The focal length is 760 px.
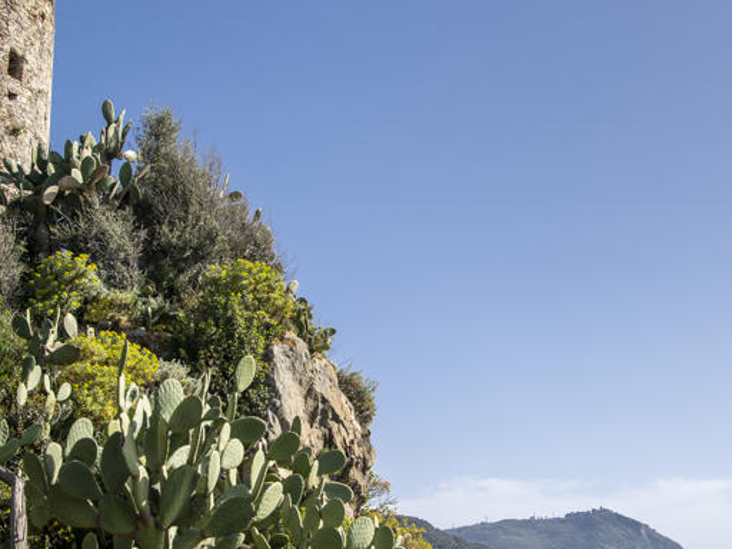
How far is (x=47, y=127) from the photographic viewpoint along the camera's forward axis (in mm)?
15875

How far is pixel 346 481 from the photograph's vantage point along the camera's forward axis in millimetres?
10614

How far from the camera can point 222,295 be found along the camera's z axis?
10.3 metres

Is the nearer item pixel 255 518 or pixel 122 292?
pixel 255 518

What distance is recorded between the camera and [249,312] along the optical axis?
10.1 metres

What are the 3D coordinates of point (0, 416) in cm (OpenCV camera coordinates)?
(-357, 139, 726)

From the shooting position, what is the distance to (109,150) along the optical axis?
42.0 ft

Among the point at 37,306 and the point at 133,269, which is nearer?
the point at 37,306

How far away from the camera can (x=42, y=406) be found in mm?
7406

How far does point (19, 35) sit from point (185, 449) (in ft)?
42.7

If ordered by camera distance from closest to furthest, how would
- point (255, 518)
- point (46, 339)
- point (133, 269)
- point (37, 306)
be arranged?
point (255, 518), point (46, 339), point (37, 306), point (133, 269)

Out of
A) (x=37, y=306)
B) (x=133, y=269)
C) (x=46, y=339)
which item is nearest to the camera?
(x=46, y=339)

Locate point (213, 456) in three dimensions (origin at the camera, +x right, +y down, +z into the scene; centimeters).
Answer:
(-107, 128, 525)

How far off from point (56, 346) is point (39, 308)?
2.82 metres

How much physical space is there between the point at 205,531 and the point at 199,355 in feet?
15.8

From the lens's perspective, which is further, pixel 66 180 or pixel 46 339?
pixel 66 180

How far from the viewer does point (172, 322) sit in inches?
409

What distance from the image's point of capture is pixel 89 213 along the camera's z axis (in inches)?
465

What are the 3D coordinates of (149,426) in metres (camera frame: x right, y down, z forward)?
(-1.54, 1.08, 5.31)

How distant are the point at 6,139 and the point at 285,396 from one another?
8.89m

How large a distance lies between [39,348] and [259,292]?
12.5 ft

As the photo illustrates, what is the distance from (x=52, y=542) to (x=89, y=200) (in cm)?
695

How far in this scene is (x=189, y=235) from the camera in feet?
40.0
